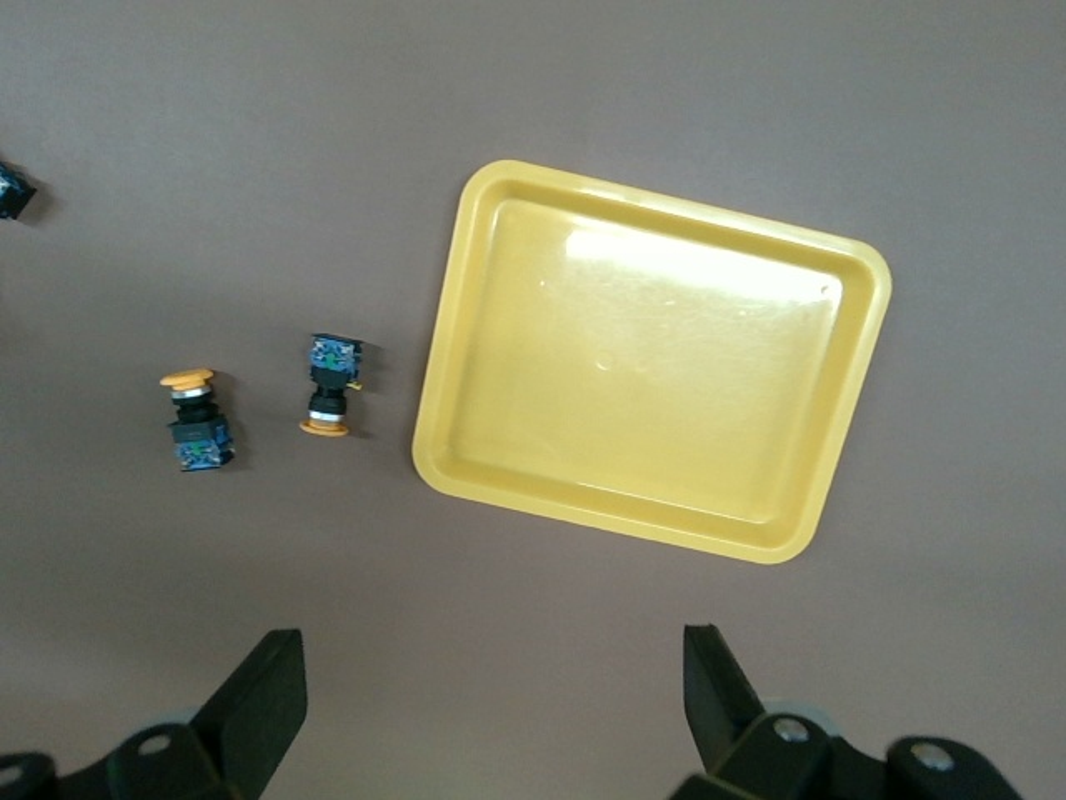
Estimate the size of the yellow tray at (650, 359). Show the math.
True size ≈ 32.9 cm
Opposite edges: (439, 318), (852, 411)
Apparent size = √((852 − 439)² + (411 − 318)²) = 423 px
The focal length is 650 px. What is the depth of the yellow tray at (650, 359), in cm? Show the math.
Distance = focal length × true size ÷ apparent size = 650 × 32.9 ÷ 423 = 50.6 cm
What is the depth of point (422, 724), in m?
0.594
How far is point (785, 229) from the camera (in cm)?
48.2
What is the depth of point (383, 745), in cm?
59.9
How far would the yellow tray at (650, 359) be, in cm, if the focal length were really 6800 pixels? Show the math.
Distance = focal length × true size ÷ apparent size = 6800 × 32.9 ÷ 423 = 528.9 cm
